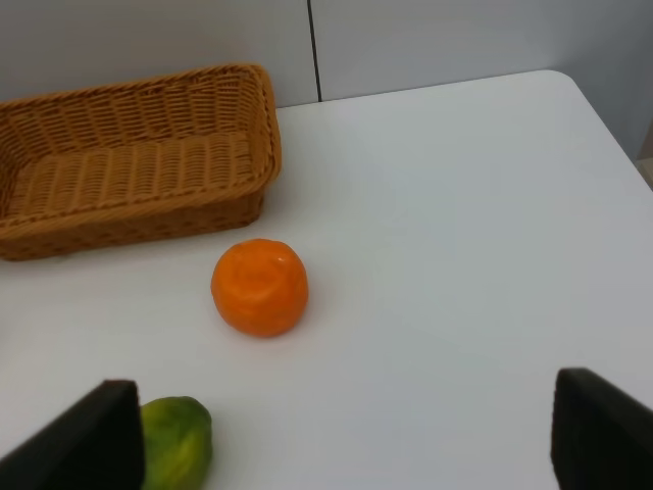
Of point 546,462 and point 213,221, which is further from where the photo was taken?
point 213,221

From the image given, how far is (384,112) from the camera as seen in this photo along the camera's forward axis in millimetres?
663

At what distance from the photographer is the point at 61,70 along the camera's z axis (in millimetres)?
621

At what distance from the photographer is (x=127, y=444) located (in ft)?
0.365

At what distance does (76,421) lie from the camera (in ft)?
0.325

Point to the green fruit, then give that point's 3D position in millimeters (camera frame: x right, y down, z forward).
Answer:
(176, 441), at (-88, 113, 363)

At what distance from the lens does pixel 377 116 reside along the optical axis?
660mm

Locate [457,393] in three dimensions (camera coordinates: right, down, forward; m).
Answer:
(0.090, 0.098, 0.422)

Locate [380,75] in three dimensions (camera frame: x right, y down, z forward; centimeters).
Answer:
(5.9, -18.8, 66.7)

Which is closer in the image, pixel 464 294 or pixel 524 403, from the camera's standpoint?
pixel 524 403

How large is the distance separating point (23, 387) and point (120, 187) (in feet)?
0.698

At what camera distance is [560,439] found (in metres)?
0.115

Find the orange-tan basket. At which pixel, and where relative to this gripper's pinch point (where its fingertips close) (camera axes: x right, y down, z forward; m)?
(133, 219), offset (-0.163, -0.055, 0.391)

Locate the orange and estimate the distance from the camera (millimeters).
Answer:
(259, 287), 443 millimeters

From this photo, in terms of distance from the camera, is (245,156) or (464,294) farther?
(245,156)

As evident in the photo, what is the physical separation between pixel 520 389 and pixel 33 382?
354 millimetres

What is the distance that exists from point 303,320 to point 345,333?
36 mm

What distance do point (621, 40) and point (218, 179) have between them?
1.488 ft

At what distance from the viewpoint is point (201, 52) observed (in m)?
0.622

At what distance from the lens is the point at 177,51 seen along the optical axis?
0.618 m
